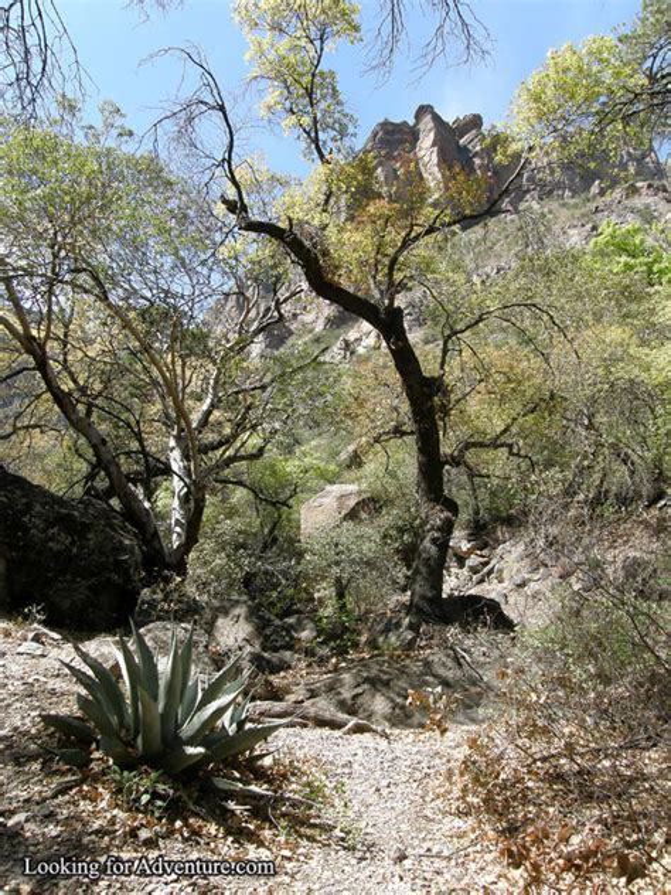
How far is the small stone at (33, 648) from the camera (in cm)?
503.5
